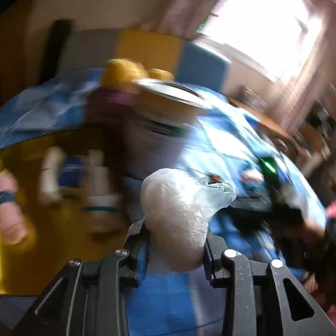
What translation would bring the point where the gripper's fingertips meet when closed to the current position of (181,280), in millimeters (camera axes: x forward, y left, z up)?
(50, -12, -107)

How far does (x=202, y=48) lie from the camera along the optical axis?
832mm

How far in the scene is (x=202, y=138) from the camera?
0.51 m

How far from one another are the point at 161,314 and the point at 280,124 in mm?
1847

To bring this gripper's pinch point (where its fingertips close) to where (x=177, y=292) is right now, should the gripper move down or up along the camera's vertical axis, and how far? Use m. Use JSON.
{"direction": "down", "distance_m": 0.119}

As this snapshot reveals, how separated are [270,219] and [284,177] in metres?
0.07

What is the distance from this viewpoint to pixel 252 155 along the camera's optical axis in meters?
0.54

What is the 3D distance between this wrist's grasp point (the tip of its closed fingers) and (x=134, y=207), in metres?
0.14

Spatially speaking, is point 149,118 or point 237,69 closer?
point 149,118

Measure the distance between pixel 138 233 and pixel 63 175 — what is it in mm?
198

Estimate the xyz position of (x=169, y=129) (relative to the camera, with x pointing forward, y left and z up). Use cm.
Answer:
(23.6, -0.3, 5.8)

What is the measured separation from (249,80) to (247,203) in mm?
1529

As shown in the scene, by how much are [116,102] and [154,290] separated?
311mm

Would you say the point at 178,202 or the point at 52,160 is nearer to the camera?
the point at 178,202

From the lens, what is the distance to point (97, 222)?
0.607ft

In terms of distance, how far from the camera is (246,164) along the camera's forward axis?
427mm

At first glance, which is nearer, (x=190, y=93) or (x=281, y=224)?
(x=281, y=224)

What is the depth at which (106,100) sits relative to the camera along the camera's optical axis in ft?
0.88

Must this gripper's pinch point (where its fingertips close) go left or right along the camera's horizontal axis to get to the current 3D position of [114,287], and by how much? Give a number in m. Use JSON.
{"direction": "left", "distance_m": 0.028}

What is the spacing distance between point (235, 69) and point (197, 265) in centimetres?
157.6

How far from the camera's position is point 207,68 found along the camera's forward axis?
89.2 centimetres

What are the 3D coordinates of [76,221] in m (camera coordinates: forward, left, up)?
(0.203, 0.139, -0.077)

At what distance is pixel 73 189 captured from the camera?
21.6cm

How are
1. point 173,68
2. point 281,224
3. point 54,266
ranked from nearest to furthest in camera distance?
point 54,266 → point 281,224 → point 173,68

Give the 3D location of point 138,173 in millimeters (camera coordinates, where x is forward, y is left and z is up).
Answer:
(298, 55, -10)

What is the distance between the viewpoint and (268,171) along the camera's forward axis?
0.645 ft

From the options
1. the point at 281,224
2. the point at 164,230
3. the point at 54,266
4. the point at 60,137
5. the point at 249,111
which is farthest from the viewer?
the point at 249,111
